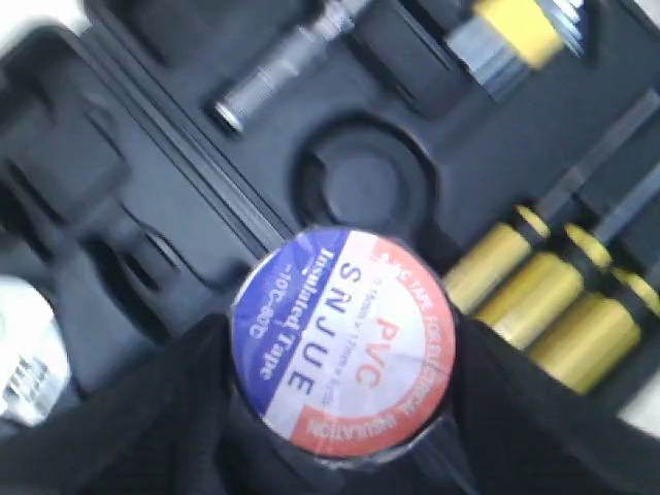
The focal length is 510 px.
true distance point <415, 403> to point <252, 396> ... 3.3 cm
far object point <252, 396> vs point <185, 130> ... point <185, 130>
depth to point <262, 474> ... 22.2 cm
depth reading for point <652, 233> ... 22.4 cm
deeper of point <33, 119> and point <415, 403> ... point <33, 119>
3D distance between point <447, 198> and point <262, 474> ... 14.4 cm
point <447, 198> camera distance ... 22.3 cm
